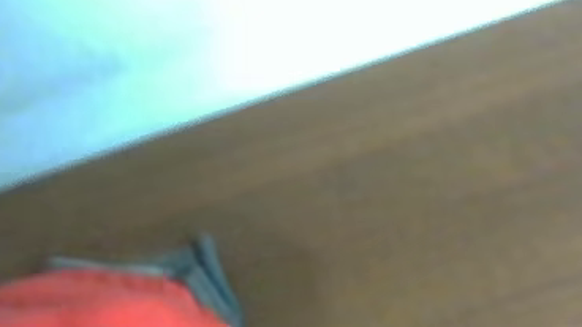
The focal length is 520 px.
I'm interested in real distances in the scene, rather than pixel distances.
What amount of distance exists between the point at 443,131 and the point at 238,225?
267mm

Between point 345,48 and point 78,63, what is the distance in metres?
0.34

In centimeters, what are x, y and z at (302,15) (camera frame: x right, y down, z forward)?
(1.4, -18.1, 64.9)

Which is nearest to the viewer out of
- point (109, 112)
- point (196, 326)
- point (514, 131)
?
point (196, 326)

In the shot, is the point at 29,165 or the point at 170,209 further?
the point at 29,165

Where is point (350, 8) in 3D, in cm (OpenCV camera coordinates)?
(7.3, -19.1, 65.7)

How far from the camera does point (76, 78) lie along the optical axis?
63.5 centimetres

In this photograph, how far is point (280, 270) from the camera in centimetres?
55.2

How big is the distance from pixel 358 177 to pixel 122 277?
0.29 m

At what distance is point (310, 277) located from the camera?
0.54m

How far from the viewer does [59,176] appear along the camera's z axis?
72.2cm

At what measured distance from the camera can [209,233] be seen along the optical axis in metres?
0.60

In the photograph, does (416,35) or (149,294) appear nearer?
(149,294)

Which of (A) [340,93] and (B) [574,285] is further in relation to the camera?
(A) [340,93]

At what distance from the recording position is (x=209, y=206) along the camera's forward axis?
0.63 meters

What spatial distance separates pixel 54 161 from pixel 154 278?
0.35m

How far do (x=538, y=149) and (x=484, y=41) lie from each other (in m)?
0.19

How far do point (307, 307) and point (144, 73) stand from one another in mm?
358

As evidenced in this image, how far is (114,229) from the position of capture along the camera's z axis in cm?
63.8

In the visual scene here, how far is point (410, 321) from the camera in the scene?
48.7 cm

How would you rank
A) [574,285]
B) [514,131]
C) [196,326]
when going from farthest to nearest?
1. [514,131]
2. [574,285]
3. [196,326]

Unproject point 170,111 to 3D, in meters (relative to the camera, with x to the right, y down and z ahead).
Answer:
(-0.167, -0.071, 0.707)

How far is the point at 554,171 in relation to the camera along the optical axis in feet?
1.83
